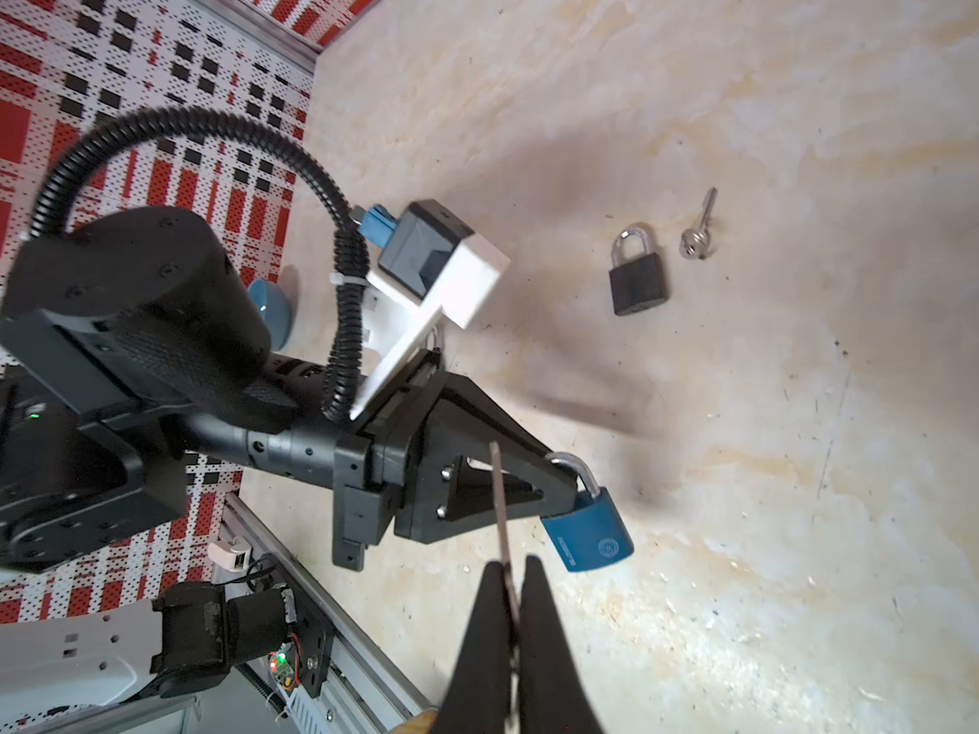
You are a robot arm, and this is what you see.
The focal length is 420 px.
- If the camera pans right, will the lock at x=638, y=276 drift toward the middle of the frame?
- Yes
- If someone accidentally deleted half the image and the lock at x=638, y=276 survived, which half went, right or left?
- Left
